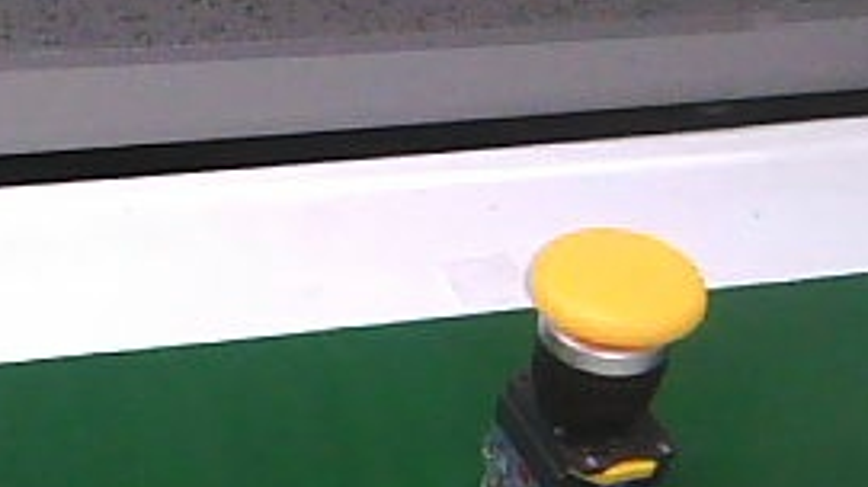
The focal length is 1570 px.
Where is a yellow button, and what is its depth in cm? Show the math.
Position in the image: (626, 289)
Opposite edges: (530, 288), (703, 288)
Apparent size = 703 - 530 = 173 px
True size ≈ 3.6 cm
Distance = focal length × true size / apparent size = 1570 × 3.6 / 173 = 32.7 cm
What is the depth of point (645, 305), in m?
0.324
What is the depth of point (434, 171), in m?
0.627
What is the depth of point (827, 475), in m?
0.395
